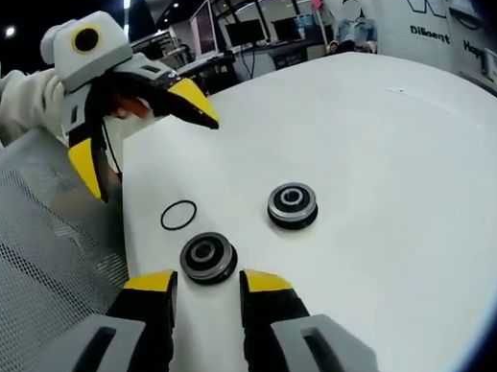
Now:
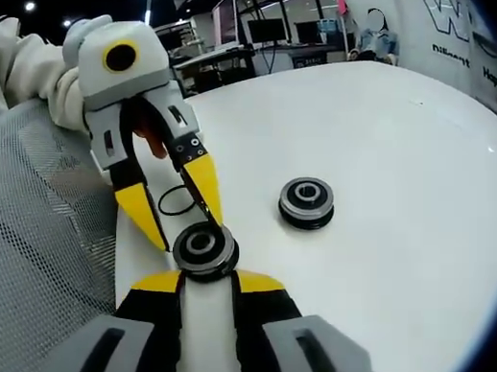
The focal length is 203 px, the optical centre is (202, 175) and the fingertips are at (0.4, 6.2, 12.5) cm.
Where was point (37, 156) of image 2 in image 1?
[37, 185]
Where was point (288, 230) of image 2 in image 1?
[277, 231]
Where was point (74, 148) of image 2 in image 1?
[68, 171]
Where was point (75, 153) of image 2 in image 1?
[69, 176]
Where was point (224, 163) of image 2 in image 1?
[214, 175]
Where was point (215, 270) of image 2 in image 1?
[217, 274]
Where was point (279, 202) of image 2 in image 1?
[267, 208]
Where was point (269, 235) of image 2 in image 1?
[261, 237]
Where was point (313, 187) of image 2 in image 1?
[296, 192]
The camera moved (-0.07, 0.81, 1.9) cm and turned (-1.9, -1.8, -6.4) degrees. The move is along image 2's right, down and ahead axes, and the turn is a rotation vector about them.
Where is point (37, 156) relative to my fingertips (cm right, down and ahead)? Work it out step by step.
Same point in image 1: (37, 185)
Lens distortion: too large to triangulate
Estimated depth ~ 18.3 cm
Right of the camera ~ -19.6 cm
Down from the camera ~ -2.2 cm
From the fingertips = (right, down, depth) - fingertips = (-19.6, -2.2, 18.3) - (0.4, 6.2, 12.5) = (-20.0, -8.4, 5.8) cm
Is that point where the fingertips would close? no
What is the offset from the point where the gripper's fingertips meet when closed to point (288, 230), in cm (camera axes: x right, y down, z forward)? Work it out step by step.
Same point in image 1: (277, 231)
Lens distortion: too large to triangulate
Estimated depth ~ 13.4 cm
Right of the camera ~ 6.2 cm
Down from the camera ~ 4.0 cm
From the fingertips = (right, down, depth) - fingertips = (6.2, 4.0, 13.4) - (0.4, 6.2, 12.5) = (5.8, -2.2, 0.9) cm
Is that point where the fingertips would close? no
